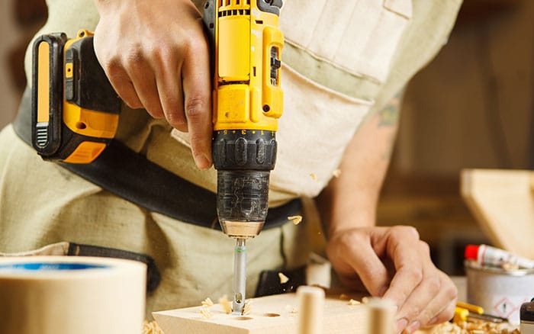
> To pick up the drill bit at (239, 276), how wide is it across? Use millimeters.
approximately 10 millimeters
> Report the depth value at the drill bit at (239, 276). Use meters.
approximately 0.807 meters
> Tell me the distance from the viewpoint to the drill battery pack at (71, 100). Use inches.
approximately 34.7 inches
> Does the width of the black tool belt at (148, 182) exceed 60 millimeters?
no
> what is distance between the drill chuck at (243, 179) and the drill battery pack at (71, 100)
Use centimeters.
approximately 19.9 centimeters
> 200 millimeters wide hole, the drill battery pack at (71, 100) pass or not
yes
